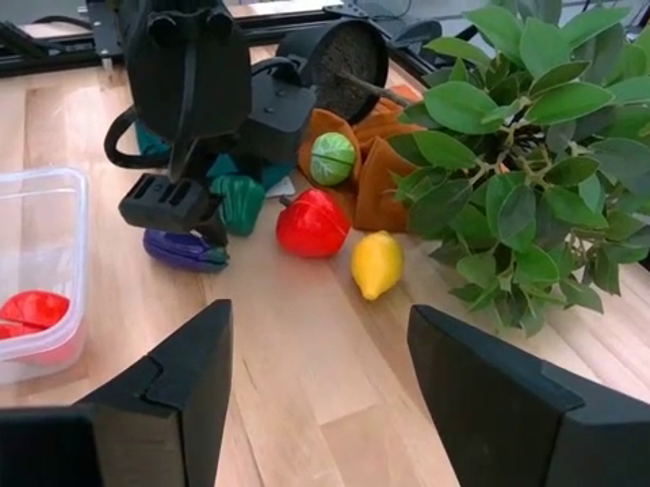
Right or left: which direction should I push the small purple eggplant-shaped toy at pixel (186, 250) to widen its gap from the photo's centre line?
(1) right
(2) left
2
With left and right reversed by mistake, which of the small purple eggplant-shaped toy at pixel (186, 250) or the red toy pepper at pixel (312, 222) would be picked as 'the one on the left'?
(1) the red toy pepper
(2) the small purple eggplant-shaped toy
1
